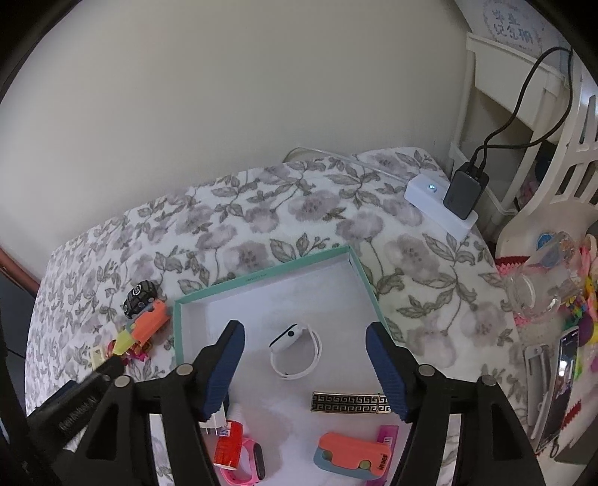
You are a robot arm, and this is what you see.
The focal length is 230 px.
Query: Work out how far the spot at pixel (279, 275) is from the camera's viewpoint. Round it. Reply in plain English.
Result: It's 27 cm away.
Query: From the viewpoint of this shot, is the spot at pixel (123, 341) under 10 cm away?
Result: No
Query: Order the spot at pixel (346, 358) and the spot at pixel (364, 203) by distance to the camera: which is closest? Reply in plain English.
Result: The spot at pixel (346, 358) sits closer.
Query: How far is the spot at pixel (275, 258) from me, looking through this camera? Round it. Reply in plain English.
Result: 30 cm or so.
Query: I'd like to know which is nearer the camera: the spot at pixel (148, 241) or the spot at pixel (291, 356). Reply in plain English.
Result: The spot at pixel (291, 356) is in front.
